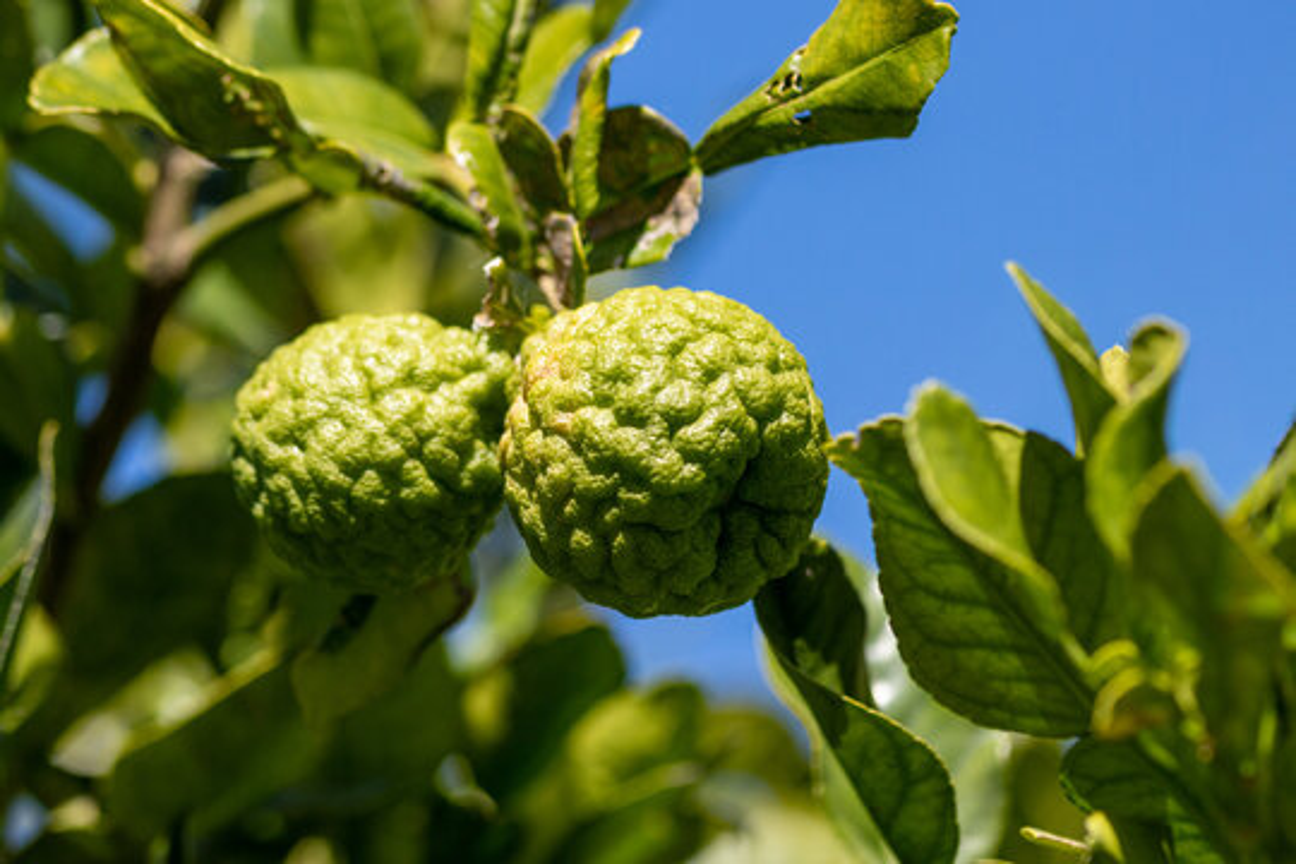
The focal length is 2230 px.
The bumpy green fruit at (666, 452): how wide? Give it in centimeters. Tell me briefly.
About 5.3 centimeters across.
How far is the bumpy green fruit at (666, 452) from me, looking through this camera? Give it in centimeters. Tell me briefly.
I'd say 35.6 centimeters.
Tell me how far it is between the green leaf at (961, 603) and the bumpy green fruit at (666, 452). Give it in centimeters. Tell me briefly.
It comes to 5.3 centimeters.
